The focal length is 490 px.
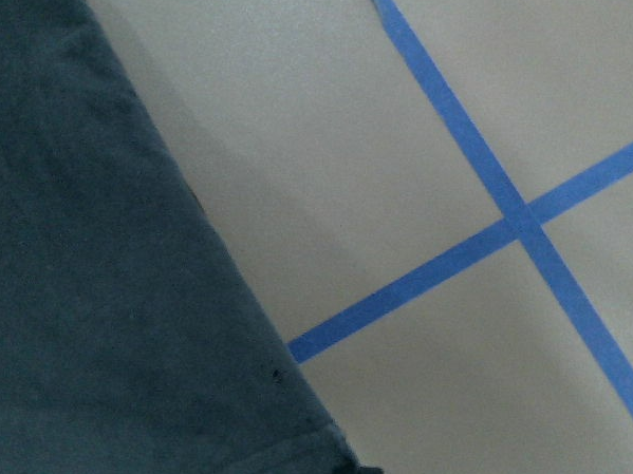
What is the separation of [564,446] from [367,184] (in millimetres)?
128

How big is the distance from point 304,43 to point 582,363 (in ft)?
0.576

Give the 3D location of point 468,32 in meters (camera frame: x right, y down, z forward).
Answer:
(0.065, -0.088, 0.208)

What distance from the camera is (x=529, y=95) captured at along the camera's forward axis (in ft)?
0.665

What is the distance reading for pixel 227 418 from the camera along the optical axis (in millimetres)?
180

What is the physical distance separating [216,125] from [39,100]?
75 millimetres

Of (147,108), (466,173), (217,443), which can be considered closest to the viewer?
(217,443)

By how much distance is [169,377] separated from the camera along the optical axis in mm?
188

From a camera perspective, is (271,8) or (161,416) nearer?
(161,416)

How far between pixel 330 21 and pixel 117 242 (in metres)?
0.132

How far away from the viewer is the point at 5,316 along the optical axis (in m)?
0.201

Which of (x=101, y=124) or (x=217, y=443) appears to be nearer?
(x=217, y=443)

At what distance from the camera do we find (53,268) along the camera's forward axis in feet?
0.663

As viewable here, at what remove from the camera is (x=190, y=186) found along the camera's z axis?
217mm

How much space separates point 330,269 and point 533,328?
3.30 inches

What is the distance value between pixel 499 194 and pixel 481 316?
50mm

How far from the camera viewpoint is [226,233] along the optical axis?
212 millimetres

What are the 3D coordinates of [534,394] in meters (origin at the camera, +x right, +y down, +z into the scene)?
(0.085, 0.061, 0.191)

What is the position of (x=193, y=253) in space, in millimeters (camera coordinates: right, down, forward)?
(-49, 7, 194)

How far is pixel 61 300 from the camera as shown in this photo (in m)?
0.200

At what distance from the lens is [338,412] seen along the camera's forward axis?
0.654 ft

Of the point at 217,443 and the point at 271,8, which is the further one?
the point at 271,8

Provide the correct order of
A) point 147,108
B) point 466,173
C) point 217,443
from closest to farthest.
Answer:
point 217,443 < point 466,173 < point 147,108
